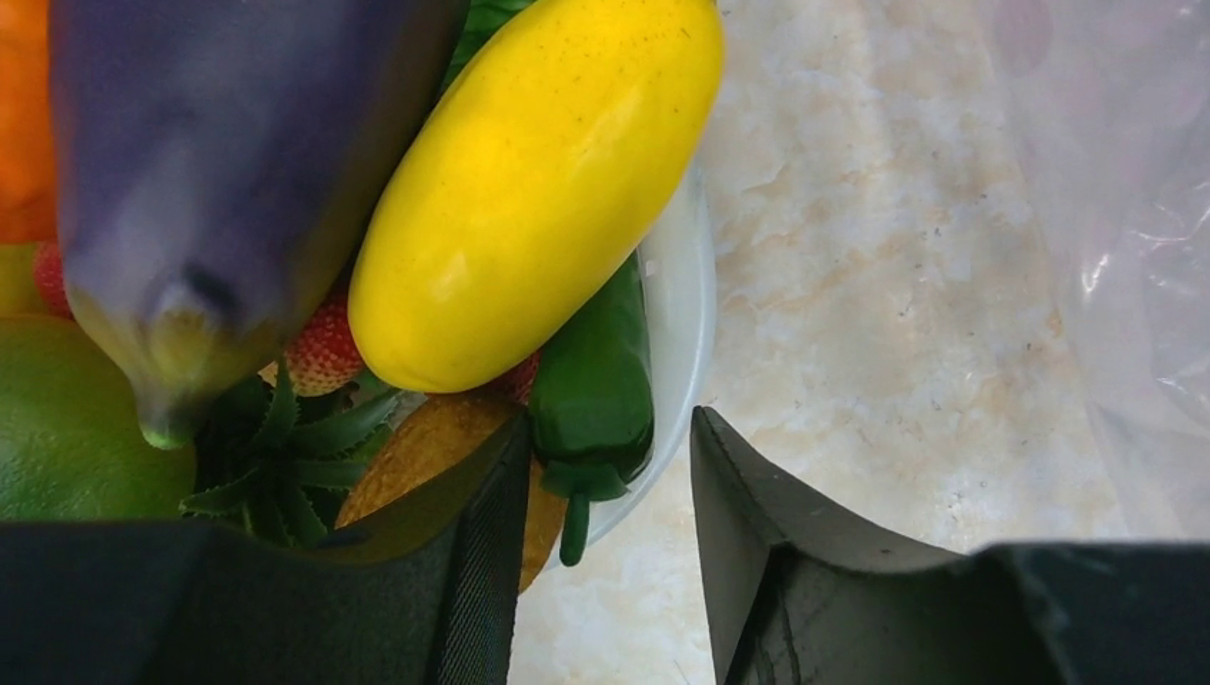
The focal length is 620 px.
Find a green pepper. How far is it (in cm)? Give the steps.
Location: (590, 400)
Edge pixels: (531, 413), (652, 406)
Size in pixels = √((652 − 531)² + (413 − 406)²) = 121 px
Physical size ≈ 2.9 cm
Distance = focal length × physical size / size in pixels = 620 × 2.9 / 121 = 14.9 cm
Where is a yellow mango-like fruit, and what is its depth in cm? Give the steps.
Location: (544, 164)
Edge pixels: (433, 112), (632, 249)
Size in pixels = √((632 − 433)² + (249 − 112)²) = 242 px
Physical size ≈ 5.2 cm
Distance = focal length × physical size / size in pixels = 620 × 5.2 / 242 = 13.3 cm
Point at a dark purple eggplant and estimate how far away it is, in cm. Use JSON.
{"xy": [241, 107], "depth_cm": 10.9}
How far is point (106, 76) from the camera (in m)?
0.105
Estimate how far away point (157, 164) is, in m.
0.107
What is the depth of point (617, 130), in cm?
12.3
